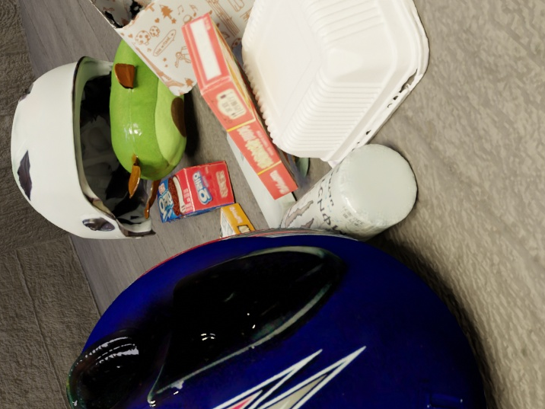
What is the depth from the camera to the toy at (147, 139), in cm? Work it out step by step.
Edges: (134, 51), (145, 217)
Real size across the line of sight: about 20.4 cm
Size in pixels = sqrt((145 - 134)^2 + (217 - 51)^2) = 166 px
Focal length: about 700 px
Depth = focal length * real size / size in pixels = 700 * 20.4 / 166 = 86.0 cm
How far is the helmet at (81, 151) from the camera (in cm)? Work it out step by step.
Edges: (55, 67), (107, 239)
Real size across the line of sight: about 23.2 cm
Size in pixels = sqrt((107 - 55)^2 + (239 - 67)^2) = 180 px
Depth = focal length * real size / size in pixels = 700 * 23.2 / 180 = 90.2 cm
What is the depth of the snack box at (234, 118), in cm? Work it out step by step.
Edges: (191, 21), (279, 199)
Real size across the line of sight: about 16.1 cm
Size in pixels = sqrt((279 - 191)^2 + (199 - 21)^2) = 199 px
Depth = focal length * real size / size in pixels = 700 * 16.1 / 199 = 56.6 cm
